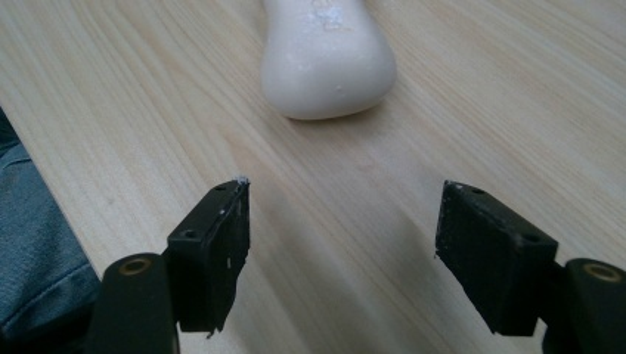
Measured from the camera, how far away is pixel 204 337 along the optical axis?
11.0 cm

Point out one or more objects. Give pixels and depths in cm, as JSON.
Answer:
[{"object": "soap", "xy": [329, 59], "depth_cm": 11.0}]

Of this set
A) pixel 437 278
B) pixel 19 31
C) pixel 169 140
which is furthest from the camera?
pixel 19 31

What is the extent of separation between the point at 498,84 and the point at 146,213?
6.23 inches

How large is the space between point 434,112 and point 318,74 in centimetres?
5.8

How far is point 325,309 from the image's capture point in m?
0.113

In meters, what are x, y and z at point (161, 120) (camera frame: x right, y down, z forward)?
(-0.066, -0.025, 0.140)

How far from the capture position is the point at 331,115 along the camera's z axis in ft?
0.392

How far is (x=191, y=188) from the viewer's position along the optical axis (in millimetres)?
129

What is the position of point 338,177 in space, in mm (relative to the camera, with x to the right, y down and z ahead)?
(11, 0, 129)

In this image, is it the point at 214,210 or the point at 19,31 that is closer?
the point at 214,210

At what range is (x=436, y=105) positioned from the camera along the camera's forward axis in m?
0.138

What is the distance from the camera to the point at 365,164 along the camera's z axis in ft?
0.427

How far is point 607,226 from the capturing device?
12.0 cm

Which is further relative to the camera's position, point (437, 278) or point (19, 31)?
point (19, 31)

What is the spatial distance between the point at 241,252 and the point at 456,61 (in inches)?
5.00

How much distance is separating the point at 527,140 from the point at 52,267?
10.86 inches

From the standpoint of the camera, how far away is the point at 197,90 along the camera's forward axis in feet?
0.472
